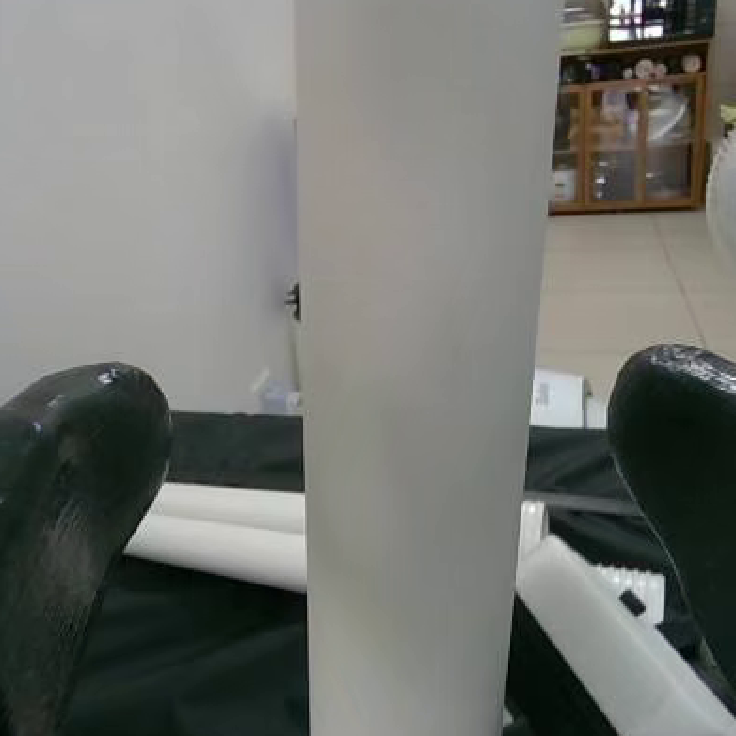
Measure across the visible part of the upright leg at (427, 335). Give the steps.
Actual span ≈ 3.1 cm
Endpoints: (304, 335), (535, 335)
Span in pixels = 535 − 304 = 231 px
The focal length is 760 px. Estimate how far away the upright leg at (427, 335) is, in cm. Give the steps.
Distance = focal length × actual span / span in pixels = 760 × 3.1 / 231 = 10.2 cm
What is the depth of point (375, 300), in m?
0.10
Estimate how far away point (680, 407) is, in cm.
8.7
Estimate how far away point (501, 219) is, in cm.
9.3
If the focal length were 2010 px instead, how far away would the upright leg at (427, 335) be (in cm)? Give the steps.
Distance = focal length × actual span / span in pixels = 2010 × 3.1 / 231 = 27.0 cm
